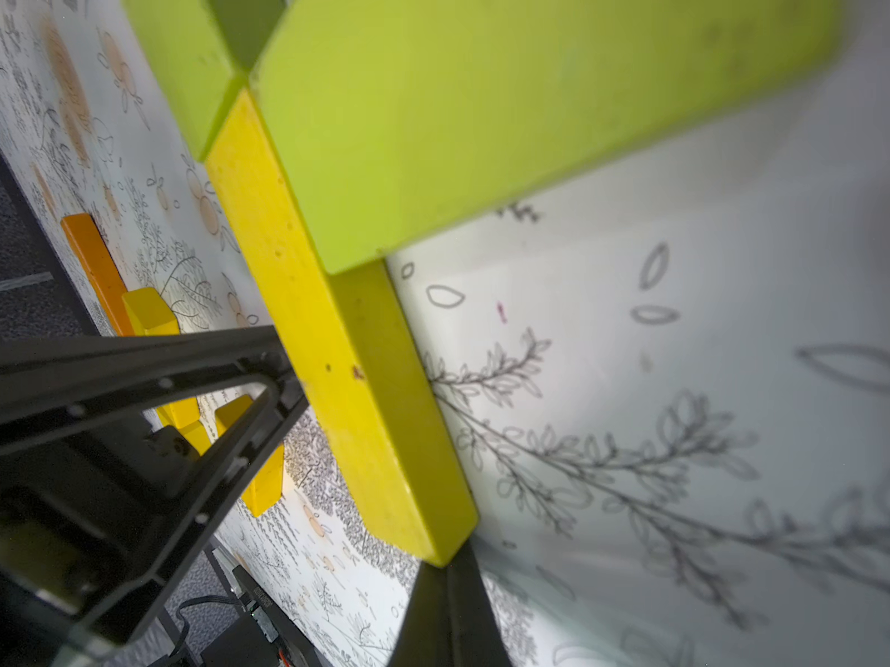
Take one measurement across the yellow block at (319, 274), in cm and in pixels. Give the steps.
Actual size: about 8.8 cm
Opposite edges: (240, 94), (446, 563)
Apparent size = sqrt((446 - 240)^2 + (563 - 94)^2) = 512 px
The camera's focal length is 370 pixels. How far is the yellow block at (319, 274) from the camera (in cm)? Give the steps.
Distance from the camera = focal length * actual size / apparent size = 370 * 8.8 / 512 = 6.4 cm
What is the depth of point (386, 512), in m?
0.083
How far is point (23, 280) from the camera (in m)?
0.495
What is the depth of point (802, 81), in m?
0.031
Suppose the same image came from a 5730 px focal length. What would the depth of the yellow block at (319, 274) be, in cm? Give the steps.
Distance from the camera = focal length * actual size / apparent size = 5730 * 8.8 / 512 = 98.5 cm
